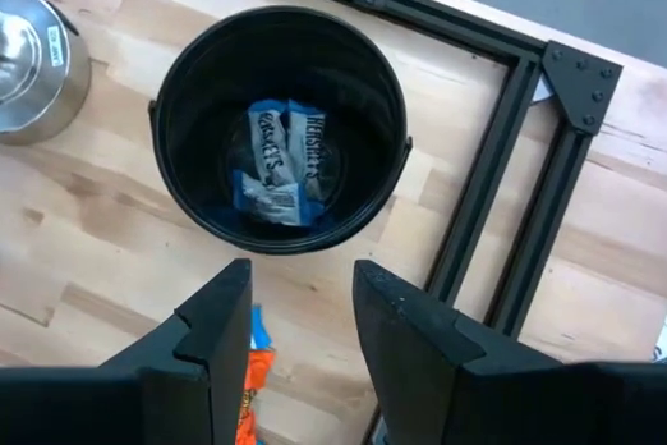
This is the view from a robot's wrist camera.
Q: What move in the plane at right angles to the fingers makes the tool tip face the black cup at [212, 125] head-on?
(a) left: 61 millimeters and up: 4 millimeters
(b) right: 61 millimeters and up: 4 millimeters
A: a
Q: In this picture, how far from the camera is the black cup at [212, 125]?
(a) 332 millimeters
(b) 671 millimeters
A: a
